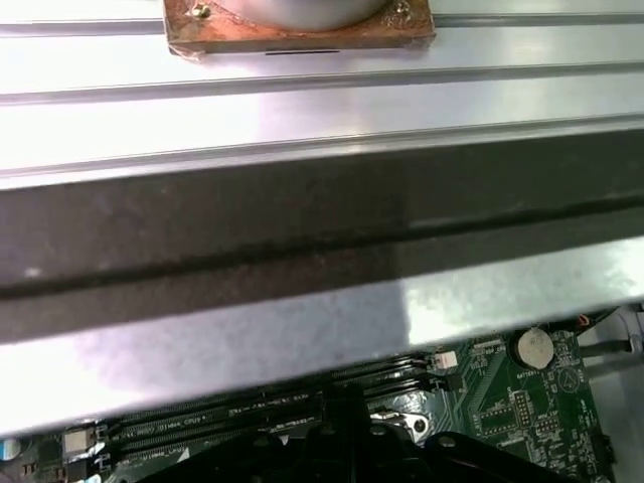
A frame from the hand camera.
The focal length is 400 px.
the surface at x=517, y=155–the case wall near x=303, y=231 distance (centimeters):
2
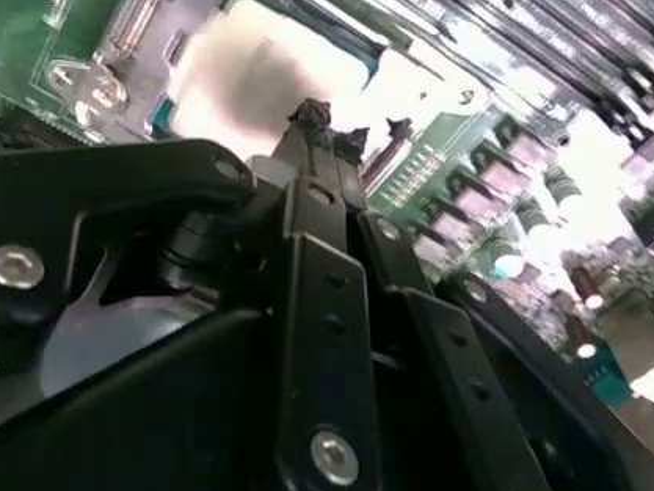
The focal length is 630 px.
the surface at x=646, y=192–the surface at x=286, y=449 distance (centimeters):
16
